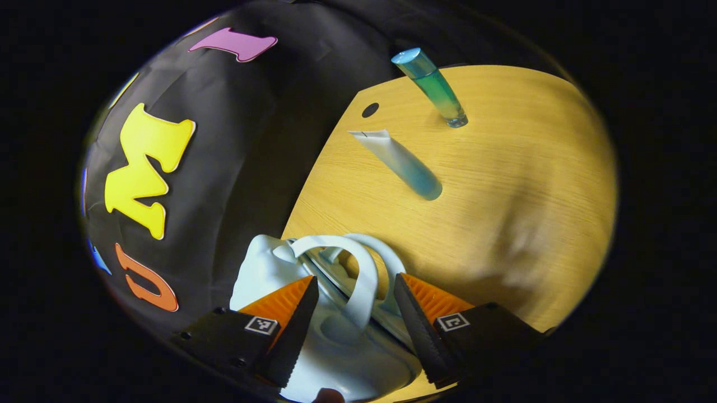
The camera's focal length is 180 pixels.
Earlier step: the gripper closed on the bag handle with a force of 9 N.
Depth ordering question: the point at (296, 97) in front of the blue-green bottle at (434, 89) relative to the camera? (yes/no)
no
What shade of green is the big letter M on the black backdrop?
It's yellow, not green.
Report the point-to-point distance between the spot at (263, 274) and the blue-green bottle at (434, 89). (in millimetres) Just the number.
266
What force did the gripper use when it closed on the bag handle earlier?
9 N
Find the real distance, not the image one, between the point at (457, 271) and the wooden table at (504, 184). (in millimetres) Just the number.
103
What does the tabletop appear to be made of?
It appears to be made of wood or a wood-look laminate.
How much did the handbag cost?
I can't tell the bag's price from a photo.
